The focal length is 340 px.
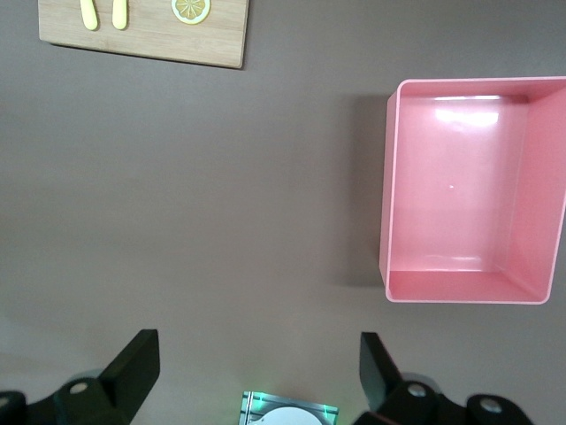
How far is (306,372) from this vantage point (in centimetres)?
67.5

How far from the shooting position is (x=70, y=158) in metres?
0.609

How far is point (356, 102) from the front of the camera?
0.556m

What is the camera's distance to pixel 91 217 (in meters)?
0.632

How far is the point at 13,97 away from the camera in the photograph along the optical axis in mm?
591

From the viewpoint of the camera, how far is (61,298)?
675 millimetres

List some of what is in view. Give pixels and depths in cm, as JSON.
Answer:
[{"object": "wooden board", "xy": [150, 41], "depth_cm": 54.5}, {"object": "pink bin", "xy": [390, 195], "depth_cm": 49.4}]

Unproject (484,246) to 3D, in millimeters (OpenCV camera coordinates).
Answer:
(346, 57, 591)

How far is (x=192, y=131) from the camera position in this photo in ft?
1.916

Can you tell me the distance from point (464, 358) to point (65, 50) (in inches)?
35.35

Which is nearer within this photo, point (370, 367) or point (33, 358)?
point (370, 367)

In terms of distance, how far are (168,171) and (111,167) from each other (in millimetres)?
104

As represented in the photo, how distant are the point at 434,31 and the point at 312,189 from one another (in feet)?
1.014

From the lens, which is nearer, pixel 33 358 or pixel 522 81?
pixel 522 81

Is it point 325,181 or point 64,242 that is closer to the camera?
point 325,181

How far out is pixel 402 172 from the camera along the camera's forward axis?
573 mm

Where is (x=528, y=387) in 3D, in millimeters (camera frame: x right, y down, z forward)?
(465, 331, 649)

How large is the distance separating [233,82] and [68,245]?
1.438ft
